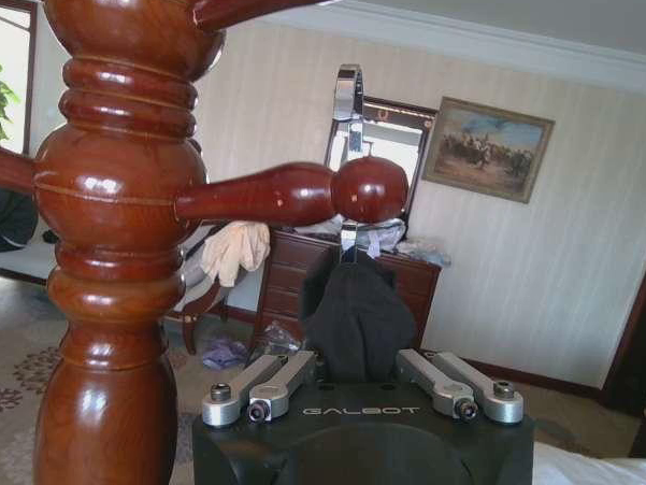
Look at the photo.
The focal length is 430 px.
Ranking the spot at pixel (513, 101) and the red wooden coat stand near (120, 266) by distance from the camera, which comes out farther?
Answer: The spot at pixel (513, 101).
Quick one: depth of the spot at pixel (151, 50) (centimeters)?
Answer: Approximately 20cm.
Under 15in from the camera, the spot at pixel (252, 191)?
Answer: Yes.
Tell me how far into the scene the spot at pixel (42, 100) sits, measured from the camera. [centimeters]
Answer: Approximately 342cm.
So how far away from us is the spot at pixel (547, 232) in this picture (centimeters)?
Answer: Approximately 318cm.
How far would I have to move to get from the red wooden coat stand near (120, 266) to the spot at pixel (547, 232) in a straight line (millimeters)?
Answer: Approximately 3471mm.
